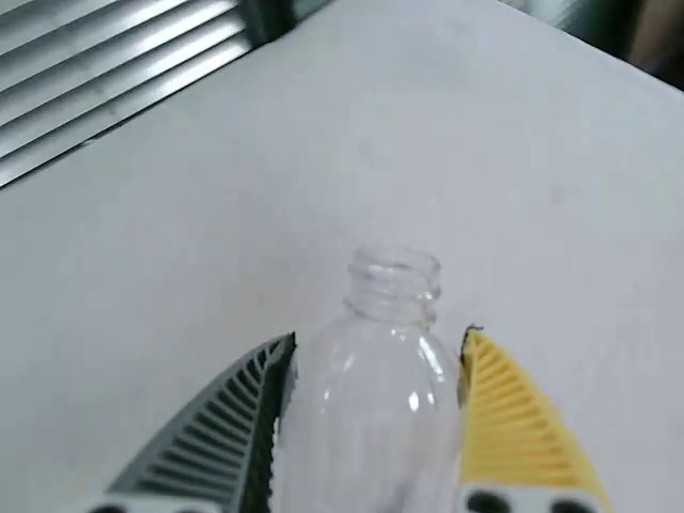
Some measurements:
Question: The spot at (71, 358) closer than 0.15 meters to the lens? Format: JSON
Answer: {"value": false}

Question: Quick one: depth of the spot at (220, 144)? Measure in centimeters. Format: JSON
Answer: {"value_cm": 39.4}

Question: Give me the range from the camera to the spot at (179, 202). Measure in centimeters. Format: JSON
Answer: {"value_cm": 36.4}

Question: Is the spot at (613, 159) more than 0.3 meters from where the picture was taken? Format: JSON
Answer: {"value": true}

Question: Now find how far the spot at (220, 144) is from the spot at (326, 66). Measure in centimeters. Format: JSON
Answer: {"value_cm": 12.8}

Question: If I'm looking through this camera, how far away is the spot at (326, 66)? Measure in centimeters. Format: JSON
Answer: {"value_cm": 44.3}

